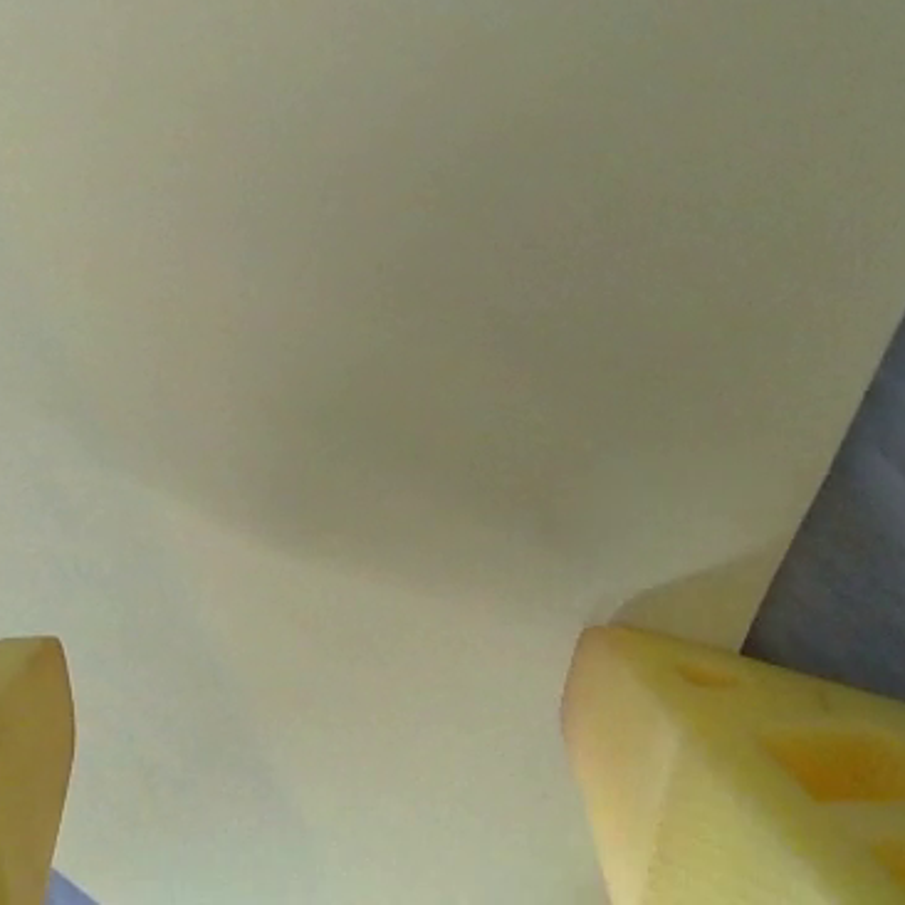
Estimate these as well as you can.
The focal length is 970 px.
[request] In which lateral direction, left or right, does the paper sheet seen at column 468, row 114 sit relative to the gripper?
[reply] right
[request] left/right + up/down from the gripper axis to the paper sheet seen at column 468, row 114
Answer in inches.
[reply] right: 0.5 inches / up: 2.0 inches
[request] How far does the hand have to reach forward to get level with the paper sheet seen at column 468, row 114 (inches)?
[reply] 0.6 inches
